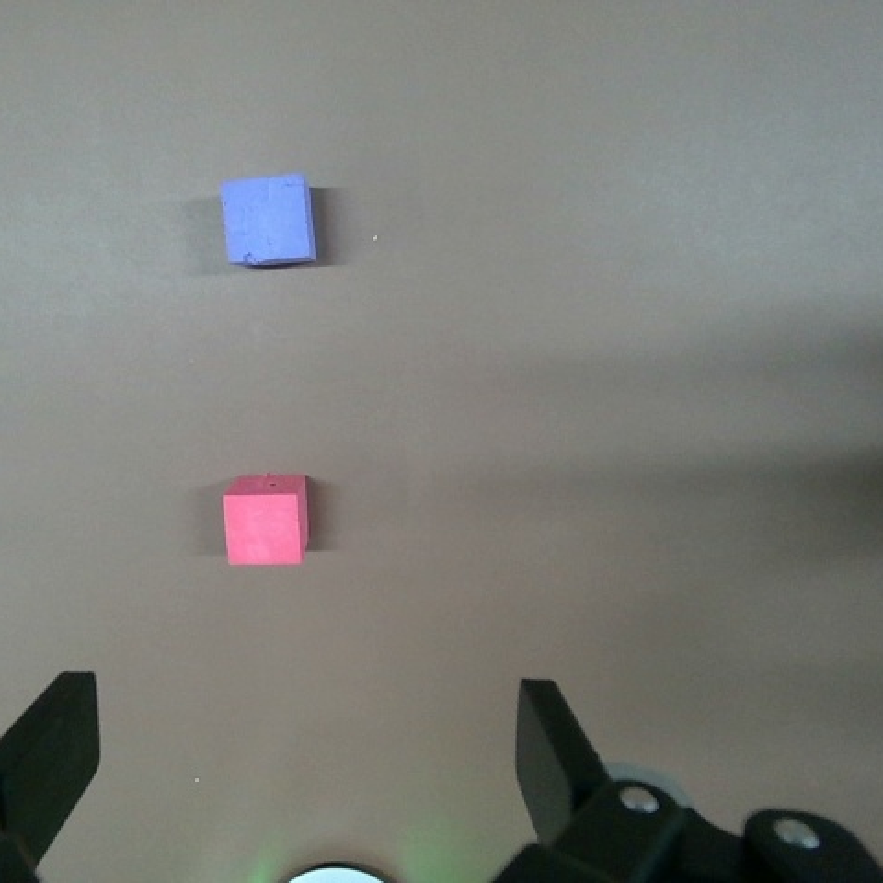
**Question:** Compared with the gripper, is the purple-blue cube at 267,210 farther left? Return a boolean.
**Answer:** True

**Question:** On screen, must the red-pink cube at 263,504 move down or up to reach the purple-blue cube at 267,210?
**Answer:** Up

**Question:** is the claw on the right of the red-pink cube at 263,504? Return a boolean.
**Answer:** True

